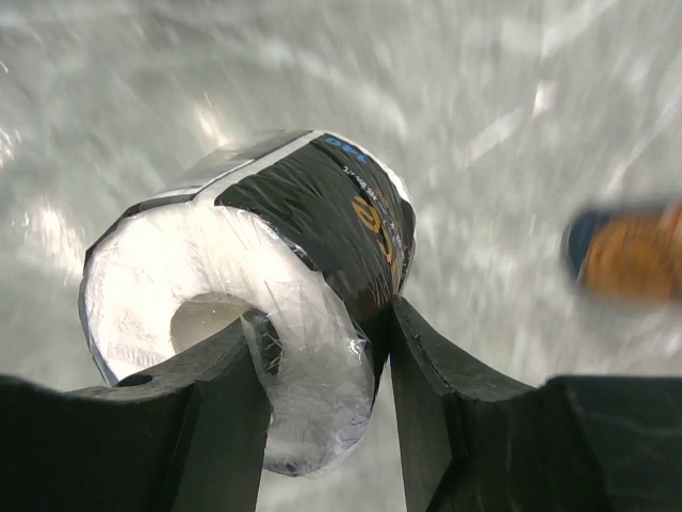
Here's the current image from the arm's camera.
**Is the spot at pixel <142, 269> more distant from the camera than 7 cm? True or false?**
True.

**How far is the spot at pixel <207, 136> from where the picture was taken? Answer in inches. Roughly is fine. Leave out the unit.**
9

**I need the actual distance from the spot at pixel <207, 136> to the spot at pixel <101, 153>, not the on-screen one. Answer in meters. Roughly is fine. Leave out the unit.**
0.05

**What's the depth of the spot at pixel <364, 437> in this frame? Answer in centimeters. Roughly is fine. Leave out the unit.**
27

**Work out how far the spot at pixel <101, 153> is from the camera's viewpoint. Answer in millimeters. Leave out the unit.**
214

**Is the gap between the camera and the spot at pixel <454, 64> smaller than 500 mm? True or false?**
True.

